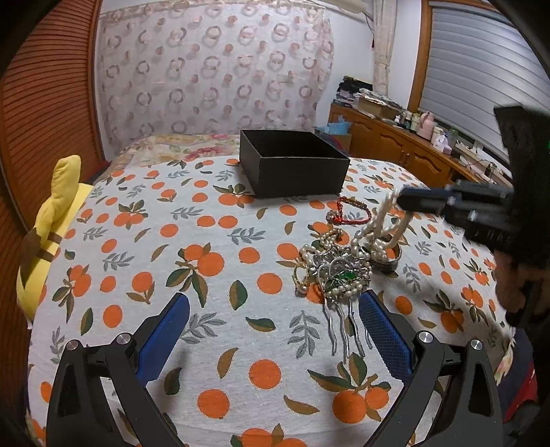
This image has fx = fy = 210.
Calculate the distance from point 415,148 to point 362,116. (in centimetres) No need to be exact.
66 centimetres

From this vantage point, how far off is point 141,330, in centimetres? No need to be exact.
7 centimetres

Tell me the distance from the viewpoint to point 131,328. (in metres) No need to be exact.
0.12 metres

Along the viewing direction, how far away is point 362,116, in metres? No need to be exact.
1.60 metres

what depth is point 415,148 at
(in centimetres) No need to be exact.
118 centimetres

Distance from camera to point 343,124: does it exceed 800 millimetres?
yes

